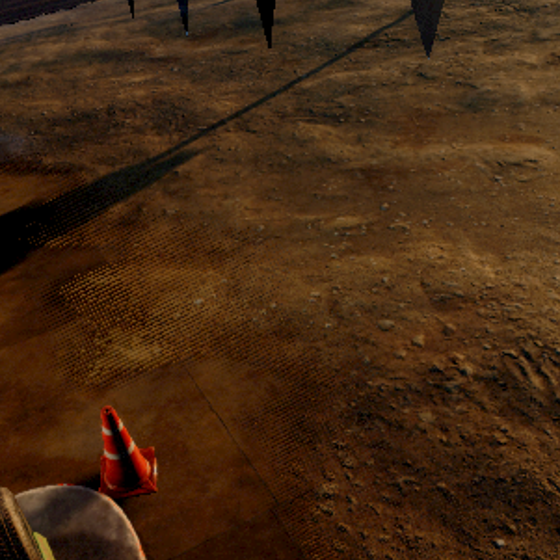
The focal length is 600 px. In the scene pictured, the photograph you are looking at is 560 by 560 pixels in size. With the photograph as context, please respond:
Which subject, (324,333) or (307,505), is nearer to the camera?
(307,505)

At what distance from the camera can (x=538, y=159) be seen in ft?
25.7

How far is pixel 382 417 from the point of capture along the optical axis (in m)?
4.64

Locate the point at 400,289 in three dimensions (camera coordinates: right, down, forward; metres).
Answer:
(1.08, 0.10, 5.91)

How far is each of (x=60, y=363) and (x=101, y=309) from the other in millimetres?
917

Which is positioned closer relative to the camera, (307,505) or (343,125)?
(307,505)

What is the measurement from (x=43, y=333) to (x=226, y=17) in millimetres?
11436

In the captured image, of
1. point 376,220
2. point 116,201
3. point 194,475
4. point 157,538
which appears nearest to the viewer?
point 157,538

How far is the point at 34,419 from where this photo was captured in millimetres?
4683

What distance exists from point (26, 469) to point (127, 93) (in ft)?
29.2

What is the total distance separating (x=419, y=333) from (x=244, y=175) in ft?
12.6

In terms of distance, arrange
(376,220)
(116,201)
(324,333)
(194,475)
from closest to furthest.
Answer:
(194,475)
(324,333)
(376,220)
(116,201)

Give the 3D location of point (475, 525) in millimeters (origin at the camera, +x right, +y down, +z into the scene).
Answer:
(1172, 1538, 3902)

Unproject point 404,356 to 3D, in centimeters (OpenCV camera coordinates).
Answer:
(98, 64, 515)

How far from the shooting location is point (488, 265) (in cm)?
616

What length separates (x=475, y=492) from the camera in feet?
13.4

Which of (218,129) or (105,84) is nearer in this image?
(218,129)

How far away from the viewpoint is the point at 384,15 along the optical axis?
13.4 m

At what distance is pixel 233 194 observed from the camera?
7814 mm

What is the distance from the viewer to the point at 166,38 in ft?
46.5

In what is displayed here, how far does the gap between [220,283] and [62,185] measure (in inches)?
152

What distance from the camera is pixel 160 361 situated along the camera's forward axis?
527cm

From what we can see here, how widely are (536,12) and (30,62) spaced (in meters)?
10.6
